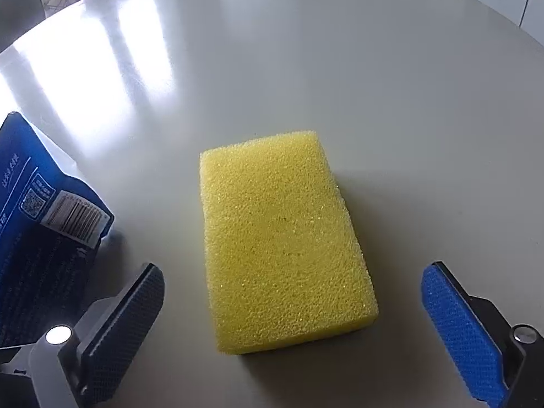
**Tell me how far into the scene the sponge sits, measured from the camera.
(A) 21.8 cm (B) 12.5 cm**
B

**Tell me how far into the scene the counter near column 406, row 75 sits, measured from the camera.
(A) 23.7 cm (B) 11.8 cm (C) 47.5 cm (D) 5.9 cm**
A

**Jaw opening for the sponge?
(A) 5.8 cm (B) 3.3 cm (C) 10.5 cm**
A

